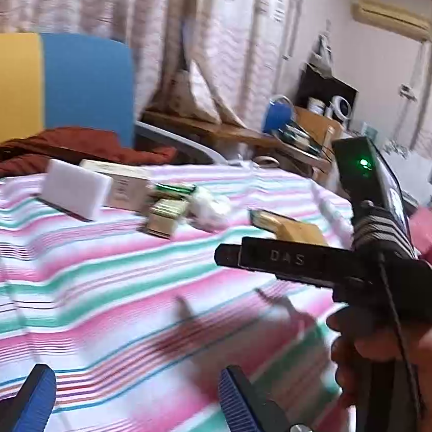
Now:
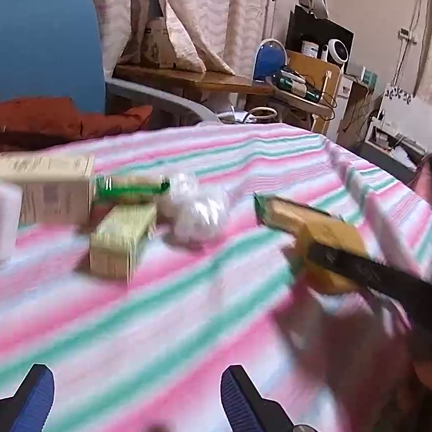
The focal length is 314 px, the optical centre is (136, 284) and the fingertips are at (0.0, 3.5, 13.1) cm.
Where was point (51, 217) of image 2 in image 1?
[118, 202]
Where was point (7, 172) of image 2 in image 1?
[96, 169]
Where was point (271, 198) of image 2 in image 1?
[261, 210]
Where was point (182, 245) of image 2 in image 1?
[201, 228]
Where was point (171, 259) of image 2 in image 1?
[196, 232]
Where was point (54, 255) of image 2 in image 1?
[124, 221]
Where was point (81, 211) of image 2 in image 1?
[140, 200]
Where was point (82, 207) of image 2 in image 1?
[141, 197]
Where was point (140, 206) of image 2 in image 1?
[177, 199]
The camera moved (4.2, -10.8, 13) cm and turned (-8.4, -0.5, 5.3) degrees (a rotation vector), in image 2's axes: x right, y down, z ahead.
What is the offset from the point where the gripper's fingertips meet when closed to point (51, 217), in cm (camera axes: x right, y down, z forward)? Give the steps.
In image 1: (118, 202)
Lens distortion: small
Without the rotation = (118, 202) rotated by (8.4, 0.5, -5.3) degrees = (110, 153)
Parallax in y = 153 − 217 = -64 px
Pixels from centre = 153 − 284 = -131 px
Depth = (focal length × move down − pixels from centre × move ahead) ÷ parallax = (314 × (-10.8) − (-131) × 13) ÷ (-64) = (-3391.2 − (-1703)) ÷ (-64) = -1688.2 ÷ (-64) = 26.4 cm
Right of the camera ≈ -7.5 cm
Down from the camera ≈ -5.9 cm
Offset = (right, down, depth) − fingertips = (-7.5, -5.9, 26.4) − (0.0, 3.5, 13.1) = (-7.5, -9.4, 13.3) cm
Would the fingertips close on that exact spot? no
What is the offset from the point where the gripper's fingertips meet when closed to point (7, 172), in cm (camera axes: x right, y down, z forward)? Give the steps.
In image 1: (96, 169)
Lens distortion: too large to triangulate
Depth ≈ 23.6 cm
Right of the camera ≈ -10.8 cm
Down from the camera ≈ -9.4 cm
Offset = (right, down, depth) − fingertips = (-10.8, -9.4, 23.6) − (0.0, 3.5, 13.1) = (-10.8, -12.9, 10.5) cm
Would the fingertips close on that exact spot? no
